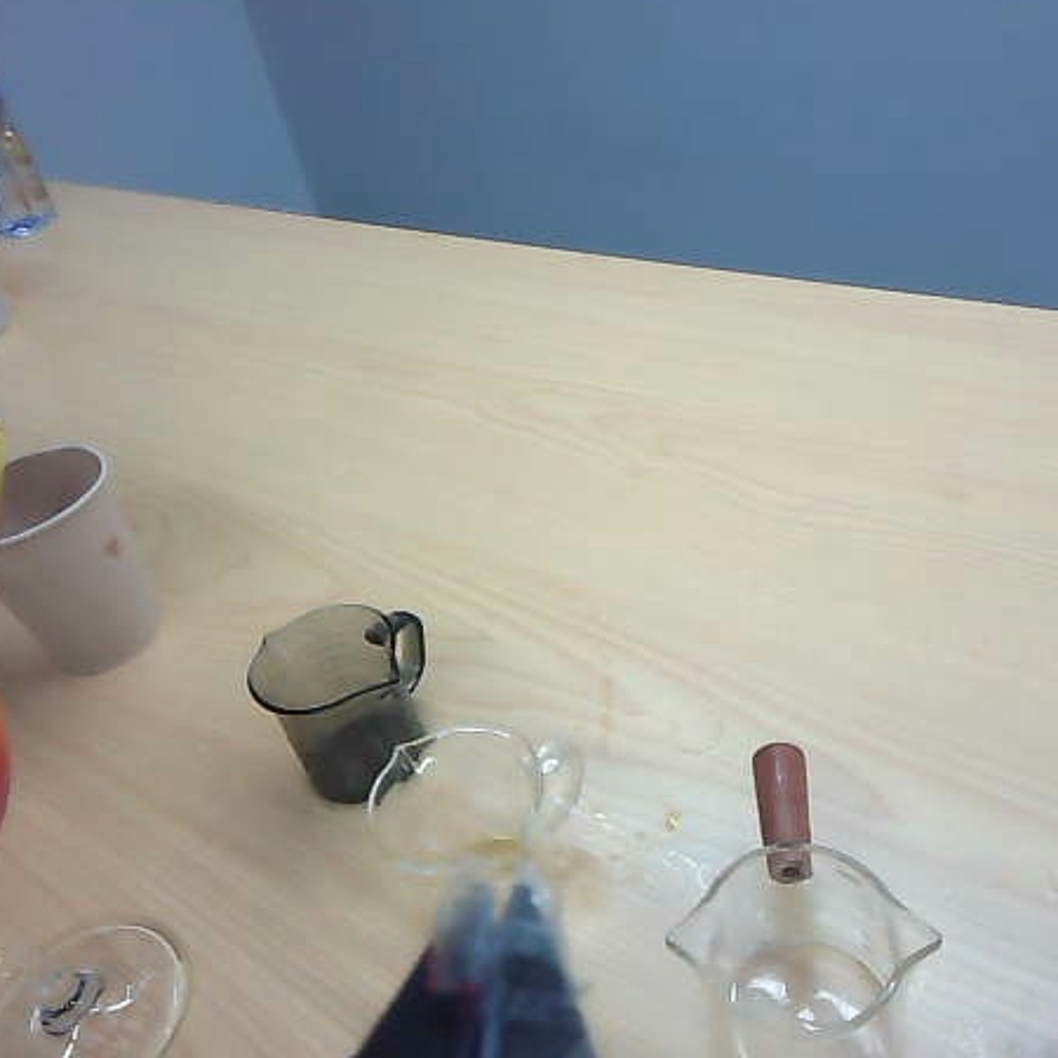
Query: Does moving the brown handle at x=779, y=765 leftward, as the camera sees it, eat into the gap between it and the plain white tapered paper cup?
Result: yes
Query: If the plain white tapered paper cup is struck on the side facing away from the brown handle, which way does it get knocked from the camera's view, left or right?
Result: right
